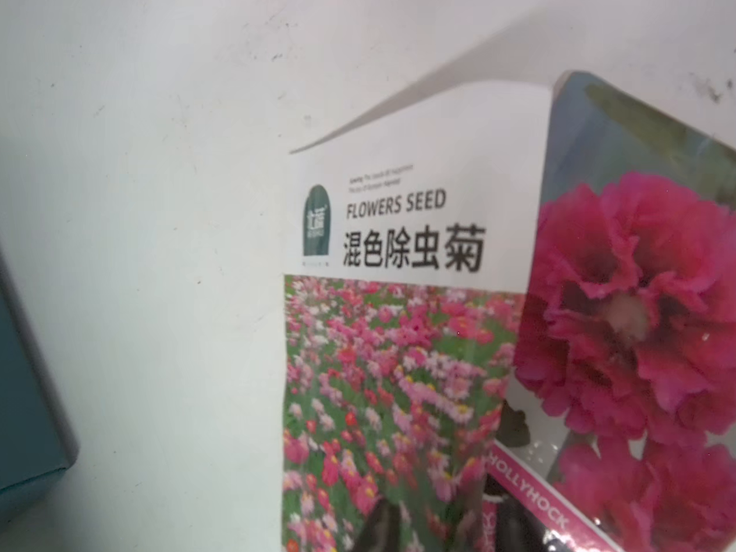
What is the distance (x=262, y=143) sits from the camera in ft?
0.556

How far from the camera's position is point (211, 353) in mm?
180

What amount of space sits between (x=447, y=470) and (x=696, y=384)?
71mm

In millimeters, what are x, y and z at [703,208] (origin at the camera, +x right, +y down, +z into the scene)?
(92, -18, 94)

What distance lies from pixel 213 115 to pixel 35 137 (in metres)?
0.117

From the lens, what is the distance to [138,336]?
0.201 meters

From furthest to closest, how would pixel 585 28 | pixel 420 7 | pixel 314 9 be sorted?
pixel 314 9
pixel 420 7
pixel 585 28

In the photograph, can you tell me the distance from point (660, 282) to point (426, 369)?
6.8 centimetres

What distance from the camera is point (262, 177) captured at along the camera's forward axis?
6.66 inches

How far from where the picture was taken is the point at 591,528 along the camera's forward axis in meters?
0.101

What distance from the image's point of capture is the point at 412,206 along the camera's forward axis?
11.4 cm

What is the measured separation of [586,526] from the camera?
0.334 ft

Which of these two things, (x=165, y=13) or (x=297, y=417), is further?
(x=165, y=13)

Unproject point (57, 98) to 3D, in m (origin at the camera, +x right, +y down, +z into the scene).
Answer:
(-0.150, -0.081, 0.229)

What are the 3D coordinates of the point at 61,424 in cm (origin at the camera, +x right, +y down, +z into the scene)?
(-15.1, 7.2, 22.6)

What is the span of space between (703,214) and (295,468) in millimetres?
155

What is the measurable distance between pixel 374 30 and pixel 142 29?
0.118 meters

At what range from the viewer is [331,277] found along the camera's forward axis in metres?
0.138

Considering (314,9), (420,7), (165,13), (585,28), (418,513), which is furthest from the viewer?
(165,13)

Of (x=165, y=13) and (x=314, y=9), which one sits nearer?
(x=314, y=9)

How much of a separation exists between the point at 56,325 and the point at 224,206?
11.9 centimetres

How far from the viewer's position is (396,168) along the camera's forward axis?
0.404 feet

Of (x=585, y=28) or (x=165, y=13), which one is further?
(x=165, y=13)
